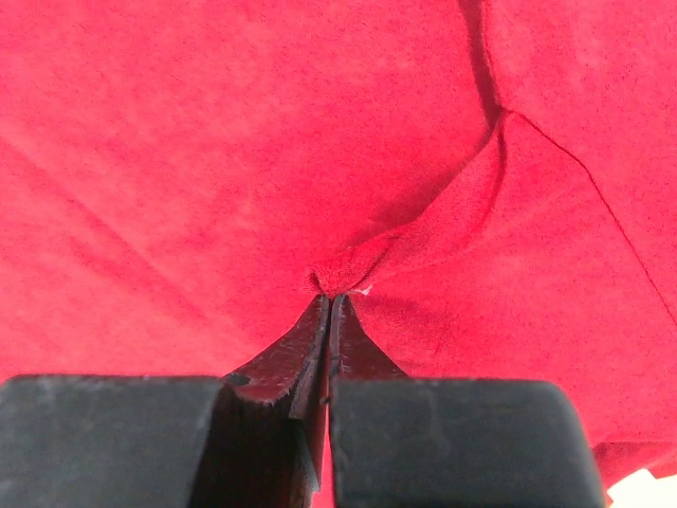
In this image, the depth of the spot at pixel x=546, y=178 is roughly 15.7 cm.
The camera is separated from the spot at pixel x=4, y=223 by 16.4 cm.
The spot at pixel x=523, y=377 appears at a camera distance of 20.4 cm.
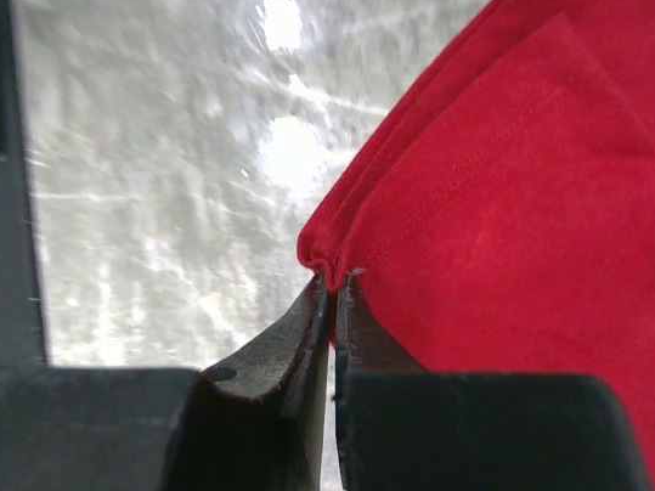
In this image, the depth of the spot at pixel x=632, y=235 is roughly 19.3 cm.
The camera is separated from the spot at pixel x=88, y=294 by 25.7 cm.
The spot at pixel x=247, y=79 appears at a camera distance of 22.8 cm.
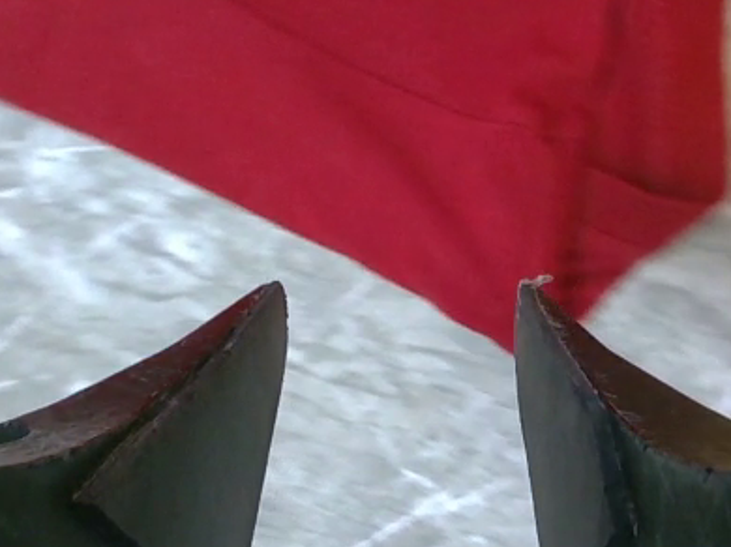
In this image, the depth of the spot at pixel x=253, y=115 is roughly 25.3 cm.
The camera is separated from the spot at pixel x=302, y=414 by 29.0 cm.
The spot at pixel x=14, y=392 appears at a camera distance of 31.4 cm.
